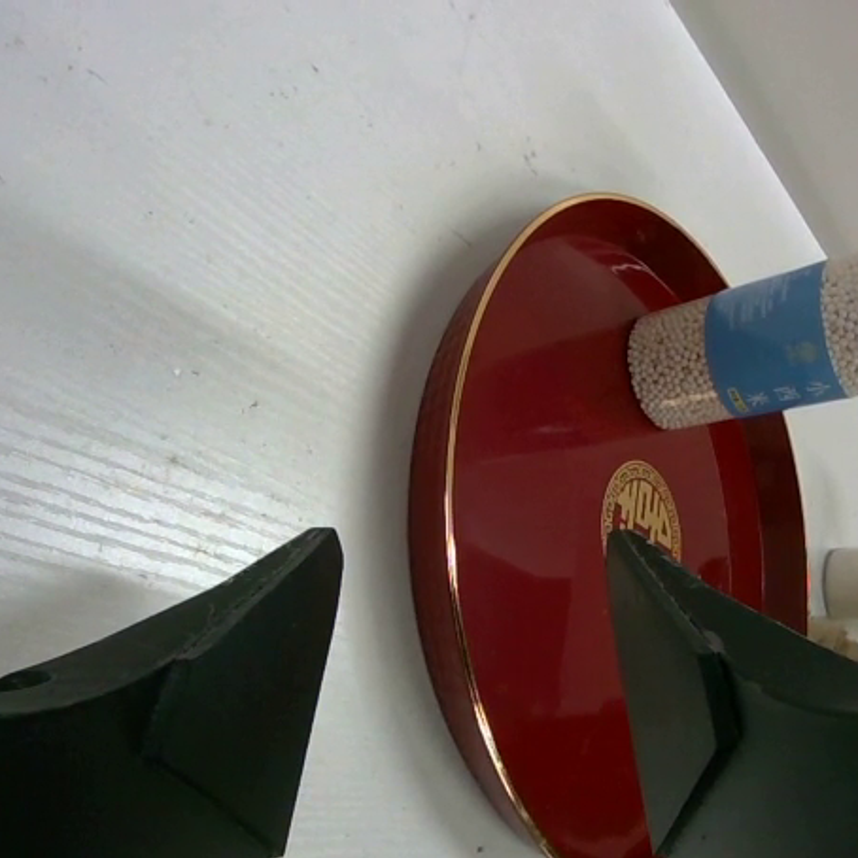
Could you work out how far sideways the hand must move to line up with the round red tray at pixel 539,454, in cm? 2.3 centimetres right to line up with the round red tray.
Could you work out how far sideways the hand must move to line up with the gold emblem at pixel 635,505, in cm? 7.0 centimetres right to line up with the gold emblem at pixel 635,505.
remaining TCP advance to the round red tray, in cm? Roughly 10.6 centimetres ahead of the tips.
